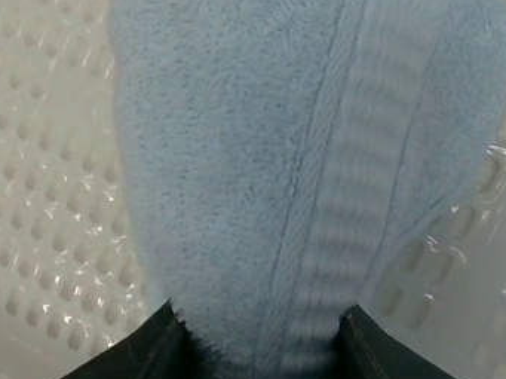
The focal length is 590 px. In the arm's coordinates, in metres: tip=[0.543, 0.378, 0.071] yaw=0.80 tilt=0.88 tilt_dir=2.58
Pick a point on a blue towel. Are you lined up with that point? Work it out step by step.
Blue towel: pixel (313, 46)
Going straight down, the gripper lands at: (263, 301)
Error right in the picture: about 0.018 m
Error up in the picture: about 0.054 m
Picture right, in the arm's axes = (cos(yaw), sin(yaw)) = (cos(0.80), sin(0.80)) = (0.697, 0.717)
Picture up, in the arm's axes = (-sin(yaw), cos(yaw)) = (-0.717, 0.697)
Move = error right * picture right + error up * picture up = 0.018 * (0.697, 0.717) + 0.054 * (-0.717, 0.697) = (-0.026, 0.051) m
New position = tip + move = (0.543, 0.378) + (-0.026, 0.051) = (0.517, 0.429) m
Length of the move = sqrt((-0.026)^2 + 0.051^2) = 0.057 m
Lined up (within 0.02 m)? 0.057 >= 0.02, so no
